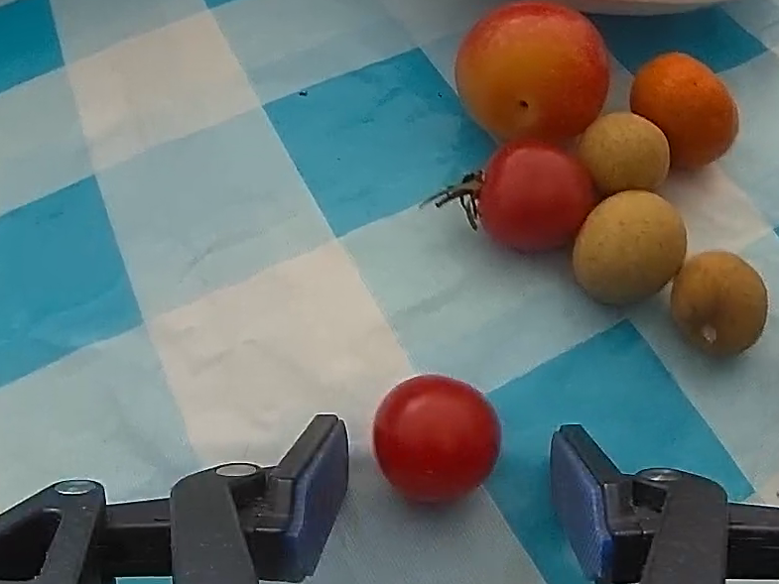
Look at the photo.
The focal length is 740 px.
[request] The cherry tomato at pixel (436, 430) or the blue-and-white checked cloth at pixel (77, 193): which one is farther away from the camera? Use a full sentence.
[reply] Checking the cherry tomato at pixel (436, 430) against the blue-and-white checked cloth at pixel (77, 193), the farther from the camera turns out to be the blue-and-white checked cloth.
